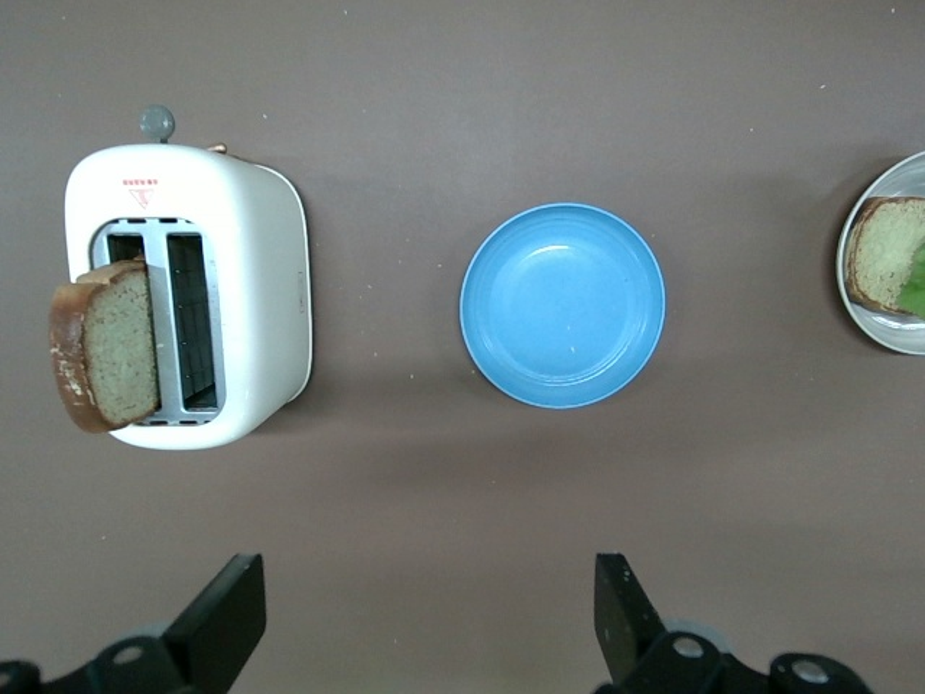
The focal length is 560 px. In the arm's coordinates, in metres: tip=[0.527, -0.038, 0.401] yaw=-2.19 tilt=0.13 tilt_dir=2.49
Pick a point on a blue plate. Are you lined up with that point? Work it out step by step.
Blue plate: pixel (564, 288)
Spot straight below the gripper: (457, 327)
Error right in the picture ≈ 0.106 m
Error up in the picture ≈ 0.037 m
Picture right, in the arm's axes = (cos(yaw), sin(yaw)) = (cos(-2.19), sin(-2.19)) = (-0.580, -0.814)
Picture up, in the arm's axes = (-sin(yaw), cos(yaw)) = (0.814, -0.580)
Move = error right * picture right + error up * picture up = 0.106 * (-0.580, -0.814) + 0.037 * (0.814, -0.580) = (-0.031, -0.108) m
Goal = tip + move = (0.527, -0.038) + (-0.031, -0.108) = (0.496, -0.146) m
Length of the move = sqrt((-0.031)^2 + (-0.108)^2) = 0.112 m
Lined up (within 0.02 m)? 0.112 >= 0.02, so no
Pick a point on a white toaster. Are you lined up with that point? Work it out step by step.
White toaster: pixel (213, 220)
Spot straight below the gripper: (457, 327)
Error right in the picture ≈ -0.163 m
Error up in the picture ≈ 0.107 m
Picture right, in the arm's axes = (cos(yaw), sin(yaw)) = (cos(-2.19), sin(-2.19)) = (-0.580, -0.814)
Picture up, in the arm's axes = (-sin(yaw), cos(yaw)) = (0.814, -0.580)
Move = error right * picture right + error up * picture up = -0.163 * (-0.580, -0.814) + 0.107 * (0.814, -0.580) = (0.182, 0.071) m
Goal = tip + move = (0.527, -0.038) + (0.182, 0.071) = (0.709, 0.033) m
Length of the move = sqrt(0.182^2 + 0.071^2) = 0.195 m
Lined up (within 0.02 m)? 0.195 >= 0.02, so no
